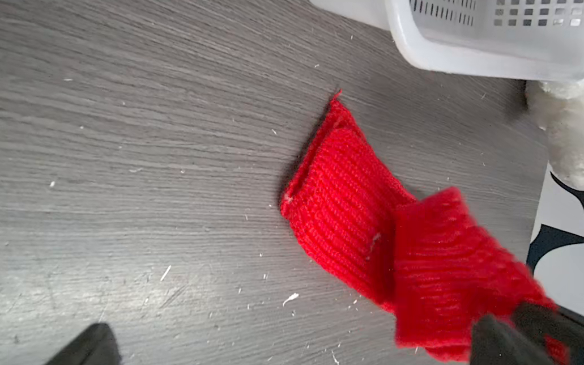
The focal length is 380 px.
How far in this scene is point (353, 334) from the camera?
1.247 ft

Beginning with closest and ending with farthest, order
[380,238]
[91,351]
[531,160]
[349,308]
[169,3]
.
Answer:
[91,351] → [169,3] → [380,238] → [349,308] → [531,160]

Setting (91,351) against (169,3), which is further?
(169,3)

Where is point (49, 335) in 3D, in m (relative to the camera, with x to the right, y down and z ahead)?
(-0.120, 0.069, 0.196)

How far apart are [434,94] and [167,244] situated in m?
0.298

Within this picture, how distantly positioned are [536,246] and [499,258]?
2.028 feet

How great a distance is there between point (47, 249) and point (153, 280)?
0.196 ft

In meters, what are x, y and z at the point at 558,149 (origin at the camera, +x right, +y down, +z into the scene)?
(0.331, -0.041, 0.477)

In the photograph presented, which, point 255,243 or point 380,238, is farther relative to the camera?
point 380,238

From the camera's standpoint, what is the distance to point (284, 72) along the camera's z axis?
0.831ft

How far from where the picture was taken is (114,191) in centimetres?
19.9

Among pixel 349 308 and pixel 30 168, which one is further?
pixel 349 308

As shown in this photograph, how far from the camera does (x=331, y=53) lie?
0.910 feet

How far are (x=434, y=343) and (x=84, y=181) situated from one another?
0.703 feet

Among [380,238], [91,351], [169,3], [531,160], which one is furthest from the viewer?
[531,160]

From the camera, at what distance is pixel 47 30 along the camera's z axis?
16.1 cm

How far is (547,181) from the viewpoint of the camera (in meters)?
0.743

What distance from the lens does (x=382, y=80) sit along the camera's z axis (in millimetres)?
326

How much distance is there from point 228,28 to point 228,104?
0.139 feet

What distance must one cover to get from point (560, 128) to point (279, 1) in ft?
1.428

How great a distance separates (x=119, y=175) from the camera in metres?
0.198

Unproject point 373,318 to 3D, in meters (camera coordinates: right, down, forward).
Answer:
(0.081, 0.124, 0.400)

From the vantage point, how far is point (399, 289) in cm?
27.1
